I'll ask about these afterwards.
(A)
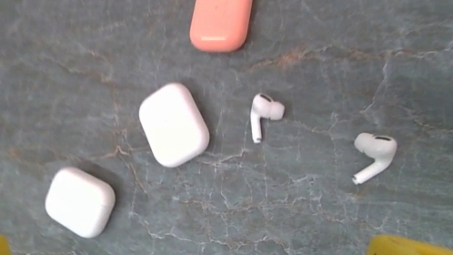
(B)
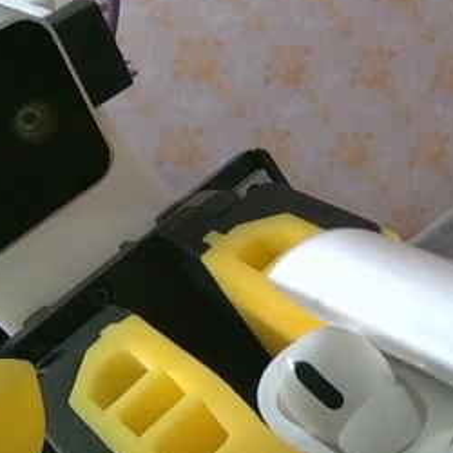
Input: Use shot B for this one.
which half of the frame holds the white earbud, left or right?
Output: right
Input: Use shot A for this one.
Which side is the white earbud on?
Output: right
